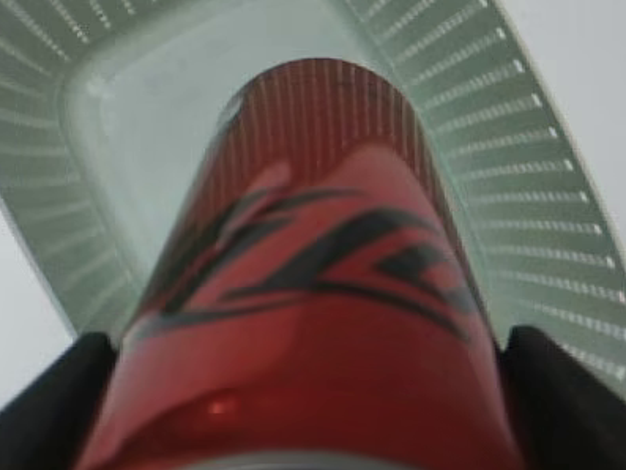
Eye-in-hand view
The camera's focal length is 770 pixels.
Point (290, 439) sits 68 mm from the camera.
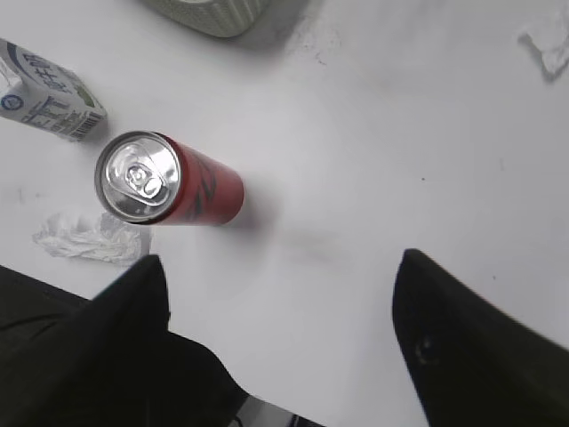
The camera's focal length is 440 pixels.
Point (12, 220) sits 427 mm from the camera.
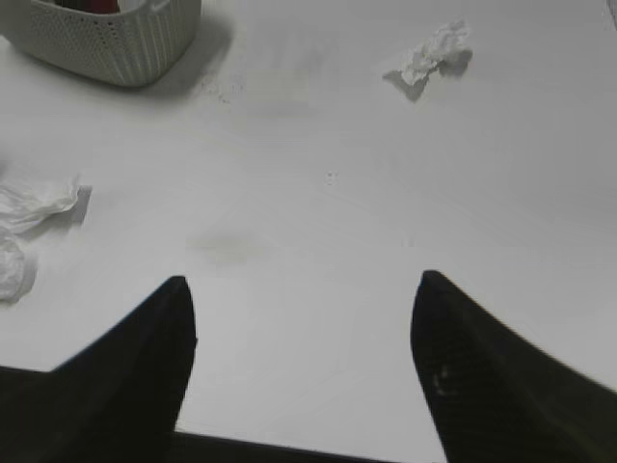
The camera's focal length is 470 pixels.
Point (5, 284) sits 344 mm from the camera.
